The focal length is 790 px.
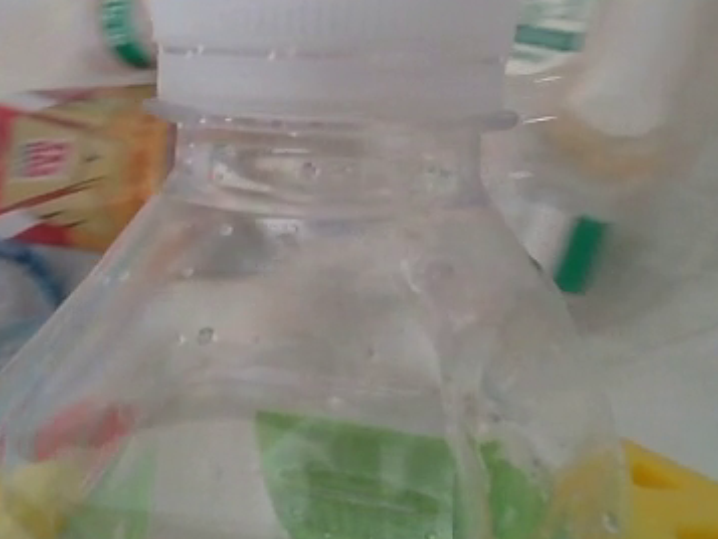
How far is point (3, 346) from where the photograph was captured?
0.297m

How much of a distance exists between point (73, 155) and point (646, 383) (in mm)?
198

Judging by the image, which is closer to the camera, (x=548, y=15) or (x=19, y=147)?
(x=548, y=15)

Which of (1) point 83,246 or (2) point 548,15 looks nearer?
(2) point 548,15

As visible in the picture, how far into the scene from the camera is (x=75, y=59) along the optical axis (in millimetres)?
402

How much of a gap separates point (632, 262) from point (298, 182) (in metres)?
0.164

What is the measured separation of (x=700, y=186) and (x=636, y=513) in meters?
0.153

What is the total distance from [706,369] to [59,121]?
22.7 centimetres

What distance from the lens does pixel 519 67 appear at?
179 millimetres

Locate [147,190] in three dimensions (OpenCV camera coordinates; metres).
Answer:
(-0.068, -0.025, 0.247)

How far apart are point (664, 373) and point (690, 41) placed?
0.088 meters

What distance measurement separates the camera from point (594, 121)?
185 mm

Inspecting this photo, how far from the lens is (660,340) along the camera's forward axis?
0.212m

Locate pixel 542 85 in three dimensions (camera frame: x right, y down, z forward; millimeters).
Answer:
(41, -41, 178)

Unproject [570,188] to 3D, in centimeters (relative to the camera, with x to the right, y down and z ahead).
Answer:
(5.0, -2.0, 19.4)

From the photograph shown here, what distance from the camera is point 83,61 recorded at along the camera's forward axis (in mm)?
398

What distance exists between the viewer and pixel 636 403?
0.703ft

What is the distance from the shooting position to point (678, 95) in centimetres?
21.4

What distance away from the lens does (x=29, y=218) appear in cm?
29.5
